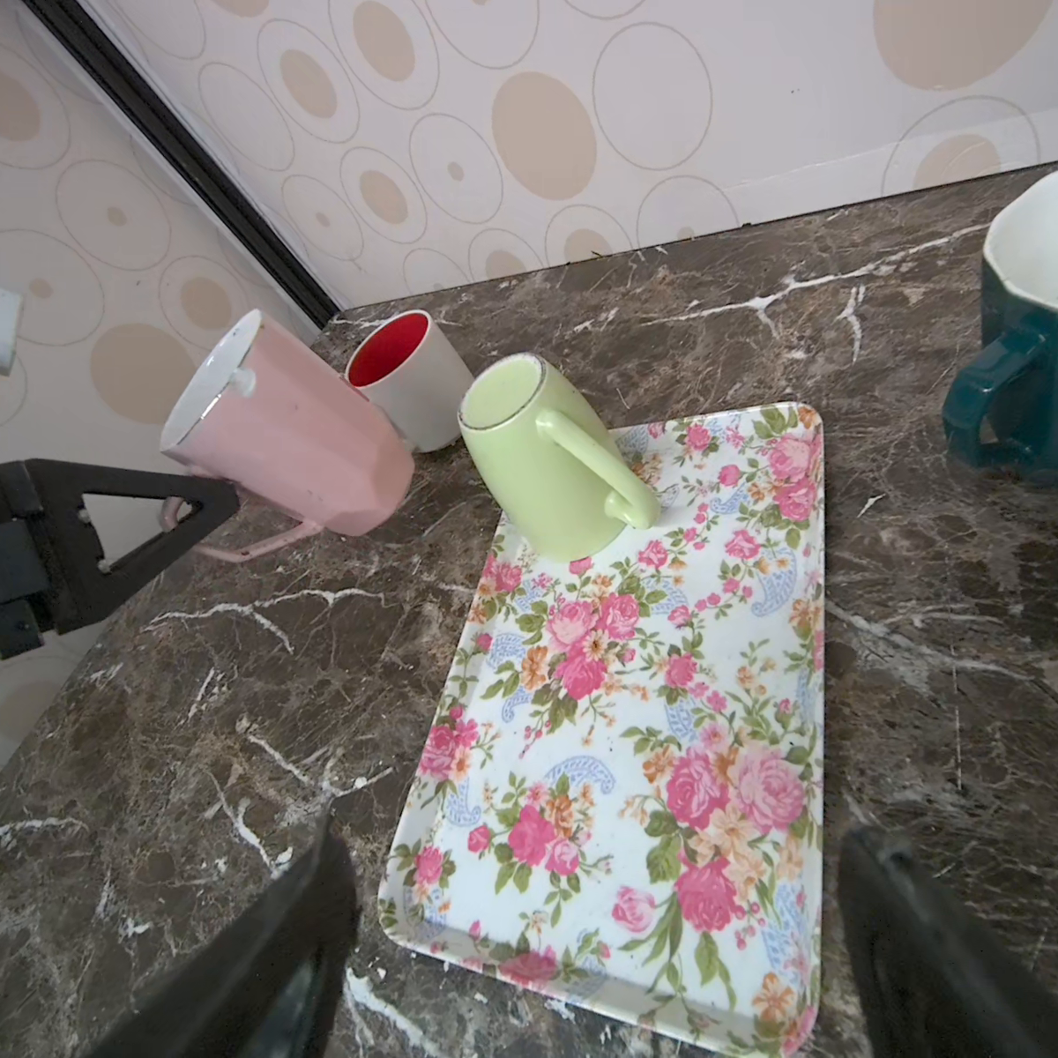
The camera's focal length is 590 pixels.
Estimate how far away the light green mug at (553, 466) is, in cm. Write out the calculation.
Actual size ≈ 12.0 cm
Opposite edges: (484, 371), (608, 542)
Apparent size = √((608 - 484)² + (542 - 371)²) = 211 px
Distance from the camera = focal length × actual size / apparent size = 590 × 12.0 / 211 = 33.6 cm
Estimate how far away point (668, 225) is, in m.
0.58
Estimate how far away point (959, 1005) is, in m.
0.07
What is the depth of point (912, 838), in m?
0.23
